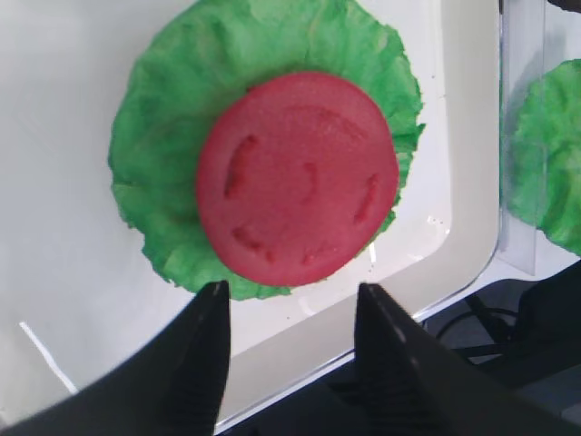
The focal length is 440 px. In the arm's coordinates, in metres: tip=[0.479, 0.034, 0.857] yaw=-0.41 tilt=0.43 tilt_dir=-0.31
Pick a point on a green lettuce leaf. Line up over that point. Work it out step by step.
Green lettuce leaf: pixel (172, 119)
Where the gripper would land: (243, 240)
Offset right in the image ≈ -0.020 m
Offset up in the image ≈ 0.043 m
Image right, in the arm's axes = (cos(yaw), sin(yaw)) = (cos(-0.41), sin(-0.41)) = (0.917, -0.399)
Image up, in the arm's axes = (-sin(yaw), cos(yaw)) = (0.399, 0.917)
Move = offset right × image right + offset up × image up = -0.020 × (0.917, -0.399) + 0.043 × (0.399, 0.917) = (-0.001, 0.047) m
Goal = tip + move = (0.479, 0.034) + (-0.001, 0.047) = (0.478, 0.081) m
Length of the move = √((-0.001)² + 0.047²) = 0.047 m
Lined up before moving (within 0.02 m)? 0.047 ≥ 0.02, so no
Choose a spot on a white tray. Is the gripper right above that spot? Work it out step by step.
White tray: pixel (72, 182)
Where the gripper would land: (243, 240)
Offset right in the image ≈ -0.052 m
Offset up in the image ≈ 0.020 m
Image right, in the arm's axes = (cos(yaw), sin(yaw)) = (cos(-0.41), sin(-0.41)) = (0.917, -0.399)
Image up, in the arm's axes = (-sin(yaw), cos(yaw)) = (0.399, 0.917)
Move = offset right × image right + offset up × image up = -0.052 × (0.917, -0.399) + 0.020 × (0.399, 0.917) = (-0.040, 0.039) m
Goal = tip + move = (0.479, 0.034) + (-0.040, 0.039) = (0.439, 0.073) m
Length of the move = √((-0.040)² + 0.039²) = 0.056 m
Lined up (within 0.02 m)? 0.056 ≥ 0.02, so no
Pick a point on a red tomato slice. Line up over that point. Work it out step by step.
Red tomato slice: pixel (299, 177)
Where the gripper would land: (243, 240)
Offset right in the image ≈ 0.020 m
Offset up in the image ≈ 0.021 m
Image right, in the arm's axes = (cos(yaw), sin(yaw)) = (cos(-0.41), sin(-0.41)) = (0.917, -0.399)
Image up, in the arm's axes = (-sin(yaw), cos(yaw)) = (0.399, 0.917)
Move = offset right × image right + offset up × image up = 0.020 × (0.917, -0.399) + 0.021 × (0.399, 0.917) = (0.027, 0.011) m
Goal = tip + move = (0.479, 0.034) + (0.027, 0.011) = (0.506, 0.045) m
Length of the move = √(0.027² + 0.011²) = 0.029 m
Lined up before moving (within 0.02 m)? 0.029 ≥ 0.02, so no
